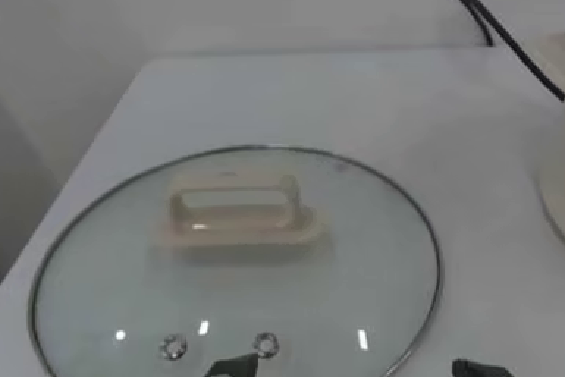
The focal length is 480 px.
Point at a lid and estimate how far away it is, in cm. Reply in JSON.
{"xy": [259, 248], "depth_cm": 33.4}
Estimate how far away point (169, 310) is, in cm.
29.9
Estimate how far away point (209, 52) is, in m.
0.60
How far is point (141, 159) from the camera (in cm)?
43.6
